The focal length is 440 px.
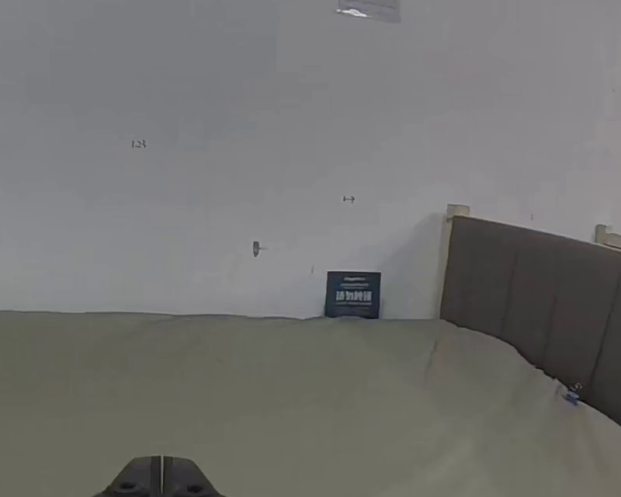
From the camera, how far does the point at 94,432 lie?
526mm

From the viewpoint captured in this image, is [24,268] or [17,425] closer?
[17,425]

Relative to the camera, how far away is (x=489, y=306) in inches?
43.14

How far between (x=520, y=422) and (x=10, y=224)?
1286 millimetres

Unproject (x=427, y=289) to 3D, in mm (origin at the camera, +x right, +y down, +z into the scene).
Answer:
(380, 124, 1411)

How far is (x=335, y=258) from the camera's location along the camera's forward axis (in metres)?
1.306

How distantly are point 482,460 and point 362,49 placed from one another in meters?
1.100

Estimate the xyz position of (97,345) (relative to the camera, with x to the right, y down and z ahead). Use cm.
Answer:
(-44.1, 20.8, 83.5)

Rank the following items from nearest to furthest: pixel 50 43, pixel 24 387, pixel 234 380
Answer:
pixel 24 387, pixel 234 380, pixel 50 43

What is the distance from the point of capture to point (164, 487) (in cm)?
8.5

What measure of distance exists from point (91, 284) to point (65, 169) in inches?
13.06

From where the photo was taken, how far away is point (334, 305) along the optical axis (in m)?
1.326

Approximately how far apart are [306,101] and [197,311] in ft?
2.192

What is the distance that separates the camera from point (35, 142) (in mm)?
1010

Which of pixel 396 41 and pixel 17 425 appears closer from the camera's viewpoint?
pixel 17 425

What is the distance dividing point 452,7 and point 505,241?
2.601 feet

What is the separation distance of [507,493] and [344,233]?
0.887m

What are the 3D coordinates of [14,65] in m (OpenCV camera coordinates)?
(-0.777, -0.533, 0.959)

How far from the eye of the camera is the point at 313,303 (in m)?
1.306

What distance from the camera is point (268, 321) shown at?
1162 millimetres

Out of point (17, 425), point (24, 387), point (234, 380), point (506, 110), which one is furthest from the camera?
point (506, 110)

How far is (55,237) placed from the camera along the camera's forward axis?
3.480 feet

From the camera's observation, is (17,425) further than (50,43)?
No
